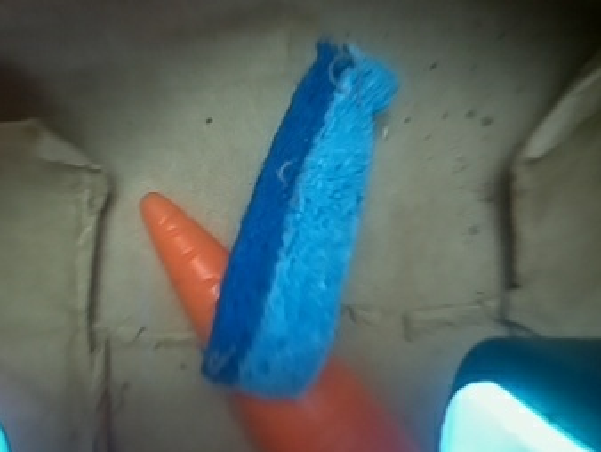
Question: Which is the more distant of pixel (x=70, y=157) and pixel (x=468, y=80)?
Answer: Pixel (x=468, y=80).

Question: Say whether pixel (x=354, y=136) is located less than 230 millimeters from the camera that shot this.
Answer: Yep.

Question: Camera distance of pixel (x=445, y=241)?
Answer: ~153 millimeters.

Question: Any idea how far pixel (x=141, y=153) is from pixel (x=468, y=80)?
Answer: ~85 millimeters.

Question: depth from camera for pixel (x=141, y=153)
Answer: ~141 millimeters.

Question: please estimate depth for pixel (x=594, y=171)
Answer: ~154 millimeters.

